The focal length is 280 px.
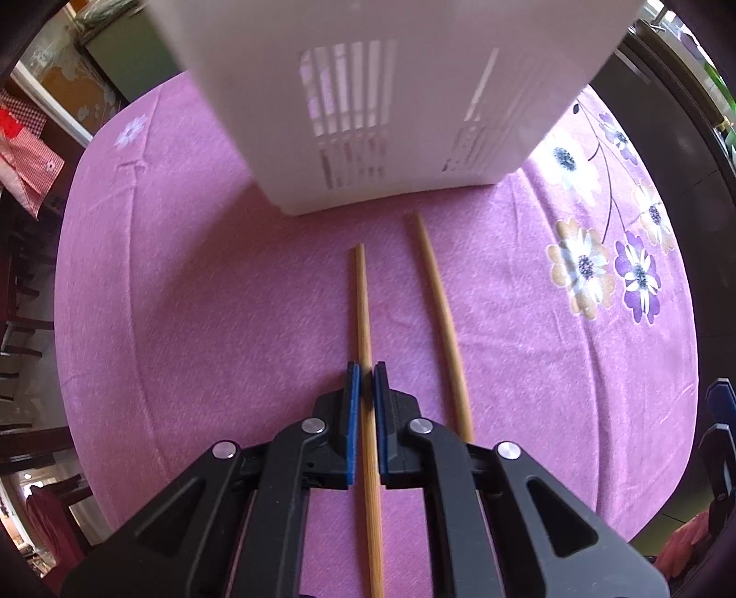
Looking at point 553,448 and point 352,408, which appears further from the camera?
point 553,448

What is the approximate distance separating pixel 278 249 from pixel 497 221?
122 millimetres

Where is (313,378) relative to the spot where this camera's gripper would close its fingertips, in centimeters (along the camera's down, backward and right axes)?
(0.2, -0.1, -2.5)

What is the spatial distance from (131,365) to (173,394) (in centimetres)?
4.1

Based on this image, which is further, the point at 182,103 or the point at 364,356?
the point at 182,103

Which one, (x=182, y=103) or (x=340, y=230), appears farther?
(x=182, y=103)

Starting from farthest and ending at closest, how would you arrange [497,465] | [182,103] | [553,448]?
[182,103] → [553,448] → [497,465]

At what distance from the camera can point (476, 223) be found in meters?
0.144

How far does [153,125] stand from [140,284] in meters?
0.155

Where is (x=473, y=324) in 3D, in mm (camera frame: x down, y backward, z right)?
(11, -135, 55)

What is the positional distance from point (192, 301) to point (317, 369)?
8.1cm

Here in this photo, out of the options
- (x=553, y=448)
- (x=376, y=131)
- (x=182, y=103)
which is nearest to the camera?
(x=376, y=131)

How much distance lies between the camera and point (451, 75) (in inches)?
2.43

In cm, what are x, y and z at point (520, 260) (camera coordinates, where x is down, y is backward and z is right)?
(-2.3, -14.0, 8.7)

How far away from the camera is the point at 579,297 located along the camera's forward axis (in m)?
0.137

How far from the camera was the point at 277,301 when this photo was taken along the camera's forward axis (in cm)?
13.7

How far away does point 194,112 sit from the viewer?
16.1 centimetres

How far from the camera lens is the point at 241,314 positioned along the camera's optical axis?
136 mm

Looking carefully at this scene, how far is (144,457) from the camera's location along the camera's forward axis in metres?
0.122

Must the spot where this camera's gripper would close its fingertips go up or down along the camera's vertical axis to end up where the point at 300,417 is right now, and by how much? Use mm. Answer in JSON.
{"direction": "down", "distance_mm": 22}

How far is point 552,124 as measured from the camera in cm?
8.6

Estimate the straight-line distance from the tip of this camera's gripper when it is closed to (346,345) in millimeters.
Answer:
17

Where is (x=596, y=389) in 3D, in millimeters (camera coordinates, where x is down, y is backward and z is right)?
(55, -128, 147)

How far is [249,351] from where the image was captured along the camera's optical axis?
134 millimetres

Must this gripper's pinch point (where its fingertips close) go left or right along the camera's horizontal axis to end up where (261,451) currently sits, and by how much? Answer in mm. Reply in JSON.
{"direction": "left", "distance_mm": 31}

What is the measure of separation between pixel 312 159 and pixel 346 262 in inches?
2.23

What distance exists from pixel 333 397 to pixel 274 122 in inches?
3.79
